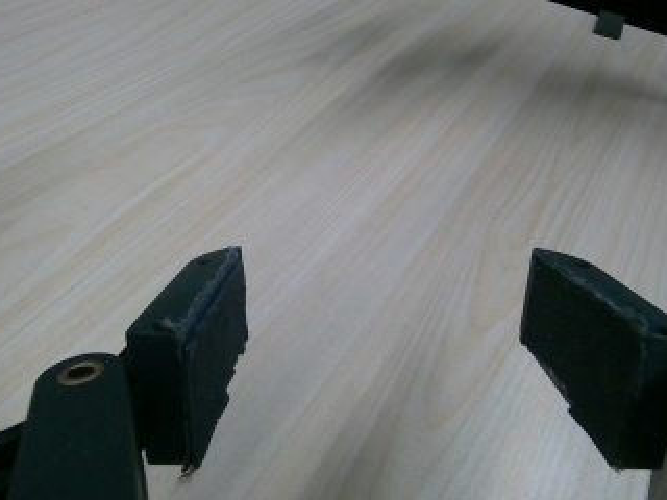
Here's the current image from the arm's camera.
### which is nearer, the surface at [615, 290] or the surface at [249, 107]
the surface at [615, 290]

### Checking: how far is the surface at [269, 434] from my camera right now? Use m. A rough figure will do.
0.15 metres

### What is the distance between the surface at [263, 88] and the surface at [249, 107], measured point to point? Use m. A rough figure will do.
0.02 metres

### Tell me if the surface at [1, 265] is nearer to the camera than 0.1 metres.
no

### Check which of the surface at [495, 442] and the surface at [151, 378] is farther from the camera.
the surface at [495, 442]

### At what distance from the camera does the surface at [263, 88] appear? Use m. A rough figure will do.
0.27 metres

### Give the 3D distance separating the surface at [151, 378] and the surface at [1, 265]. Use m. A rough figure will do.
0.16 metres

### How far is the surface at [269, 434] located from the surface at [615, 290]? Use m. A rough figure will do.
0.11 metres

